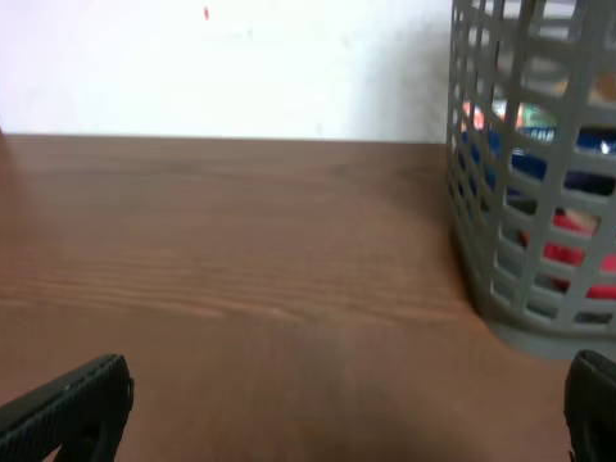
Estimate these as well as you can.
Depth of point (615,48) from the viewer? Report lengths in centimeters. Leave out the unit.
15.9
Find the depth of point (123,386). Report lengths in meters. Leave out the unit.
0.091
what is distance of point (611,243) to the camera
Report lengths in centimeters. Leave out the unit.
21.0
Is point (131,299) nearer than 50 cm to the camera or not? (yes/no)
Yes.
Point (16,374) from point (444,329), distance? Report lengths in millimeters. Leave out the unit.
294
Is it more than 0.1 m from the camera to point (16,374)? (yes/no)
Yes.
